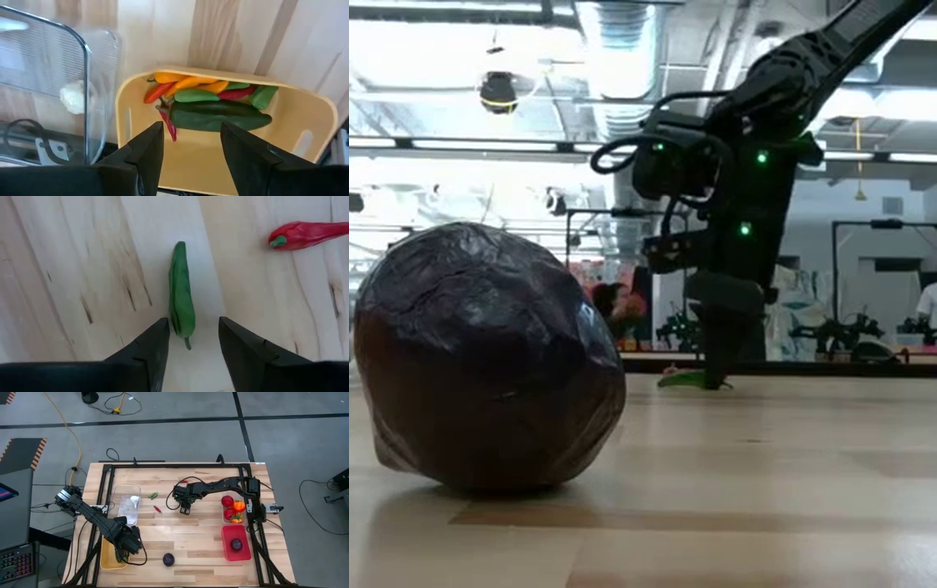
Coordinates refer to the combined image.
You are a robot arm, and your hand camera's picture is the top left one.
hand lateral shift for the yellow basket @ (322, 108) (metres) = 0.123 to the right
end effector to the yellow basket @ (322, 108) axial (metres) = 0.052
